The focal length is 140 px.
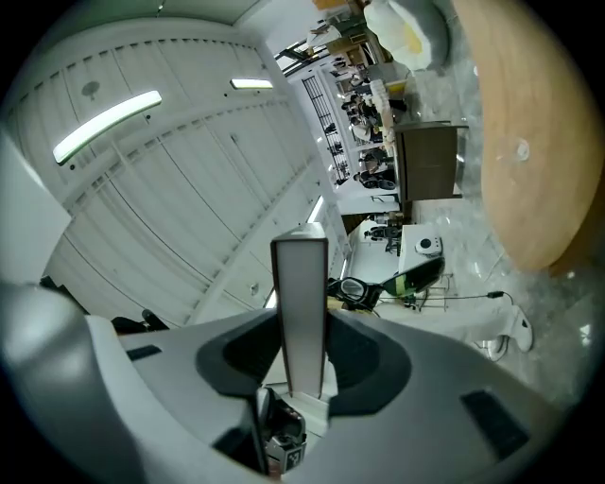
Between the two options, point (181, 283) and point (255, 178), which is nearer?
point (181, 283)

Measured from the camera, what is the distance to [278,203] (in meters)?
2.321

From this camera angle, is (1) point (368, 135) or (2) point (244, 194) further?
(1) point (368, 135)

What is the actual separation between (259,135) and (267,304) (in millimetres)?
2771

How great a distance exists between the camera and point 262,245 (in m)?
2.255

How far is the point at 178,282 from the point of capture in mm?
1241

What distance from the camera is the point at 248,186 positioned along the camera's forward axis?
2.011 m

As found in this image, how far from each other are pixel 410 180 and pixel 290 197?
213.1 centimetres

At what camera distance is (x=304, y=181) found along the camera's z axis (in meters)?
3.212

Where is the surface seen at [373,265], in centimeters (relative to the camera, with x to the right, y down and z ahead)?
(224.3, 87.5, 428.8)

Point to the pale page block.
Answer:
[300, 284]

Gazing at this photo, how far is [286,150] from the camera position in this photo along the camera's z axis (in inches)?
105.88

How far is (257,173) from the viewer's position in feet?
6.994

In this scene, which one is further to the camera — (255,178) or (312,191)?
(312,191)

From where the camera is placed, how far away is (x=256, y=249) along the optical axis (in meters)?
2.166

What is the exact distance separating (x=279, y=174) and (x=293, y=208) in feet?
2.394

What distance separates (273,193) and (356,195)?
2439mm

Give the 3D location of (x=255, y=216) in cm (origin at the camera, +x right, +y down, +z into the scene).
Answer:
(-75.1, -34.2, 214.1)
